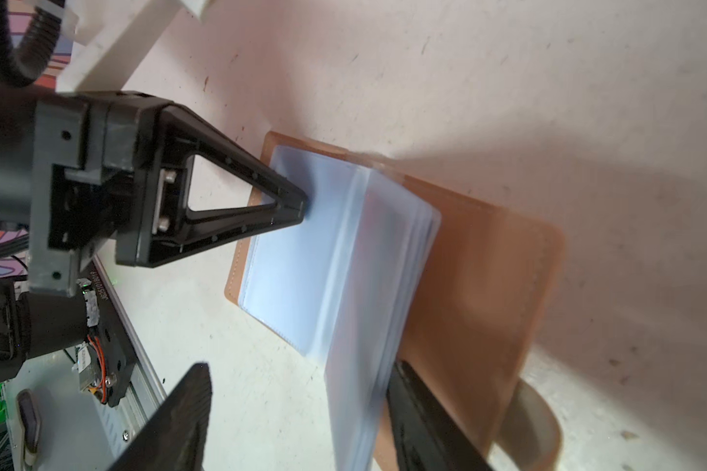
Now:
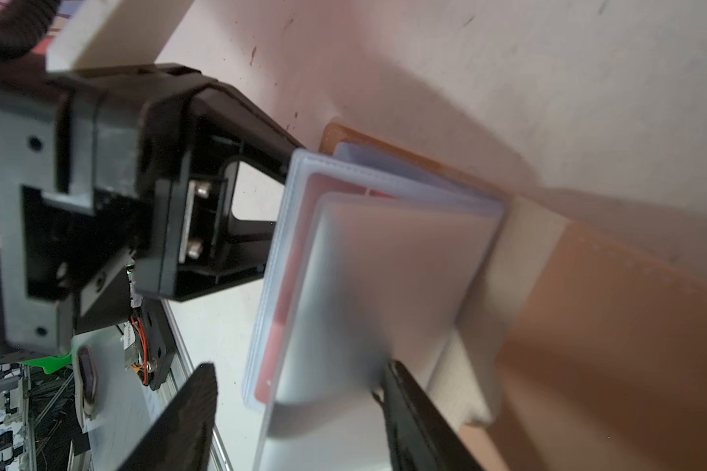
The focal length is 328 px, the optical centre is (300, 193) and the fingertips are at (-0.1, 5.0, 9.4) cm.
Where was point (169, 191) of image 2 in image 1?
[145, 178]
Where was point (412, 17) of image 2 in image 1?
[320, 55]
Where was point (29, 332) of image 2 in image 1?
[47, 276]
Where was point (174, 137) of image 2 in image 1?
[150, 137]
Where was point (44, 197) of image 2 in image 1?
[66, 174]
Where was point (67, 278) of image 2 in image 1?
[72, 237]
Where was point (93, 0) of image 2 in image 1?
[92, 45]
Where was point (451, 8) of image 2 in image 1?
[344, 49]
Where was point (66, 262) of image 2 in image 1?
[68, 232]
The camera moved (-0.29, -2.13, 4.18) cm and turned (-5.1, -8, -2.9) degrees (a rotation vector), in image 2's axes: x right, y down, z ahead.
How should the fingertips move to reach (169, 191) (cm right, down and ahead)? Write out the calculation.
In image 1: (145, 178)
Lens distortion: small
Without the rotation = (145, 178) rotated by (5.1, 8, 2.9) degrees = (198, 144)
Disparity in y = 144 − 191 = -47 px
Pixels from centre = 144 − 193 = -49 px
Depth = (focal length × move down − pixels from centre × move ahead) / disparity = (328 × (-2.13) − (-49) × 4.18) / (-47) = (-698.64 − (-204.82)) / (-47) = -493.82 / (-47) = 10.5 cm
Right of the camera = (x − centre x) × depth / focal length = (169 − 300) × 10.5 / 328 = -4.2 cm
Down from the camera = (y − centre y) × depth / focal length = (191 − 193) × 10.5 / 328 = -0.1 cm
From the fingertips = (right, down, depth) − fingertips = (-4.2, -0.1, 10.5) − (-0.1, 5.0, 9.4) = (-4.1, -5.1, 1.1) cm
Between the fingers? no
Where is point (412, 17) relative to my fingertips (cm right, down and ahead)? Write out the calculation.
In image 1: (320, 55)
Lens distortion: small
Without the rotation = (320, 55) rotated by (5.1, 8, 2.9) degrees = (377, 18)
Disparity in x = 377 − 412 = -35 px
Pixels from centre = 377 − 300 = 77 px
Depth = (focal length × move right − pixels from centre × move ahead) / disparity = (328 × (-0.29) − 77 × 4.18) / (-35) = (-95.12 − 321.86) / (-35) = -416.98 / (-35) = 11.9 cm
Right of the camera ≈ 4.1 cm
Down from the camera ≈ -6.0 cm
From the fingertips = (right, down, depth) − fingertips = (4.1, -6.0, 11.9) − (-0.1, 5.0, 9.4) = (4.2, -11.0, 2.5) cm
Between the fingers? no
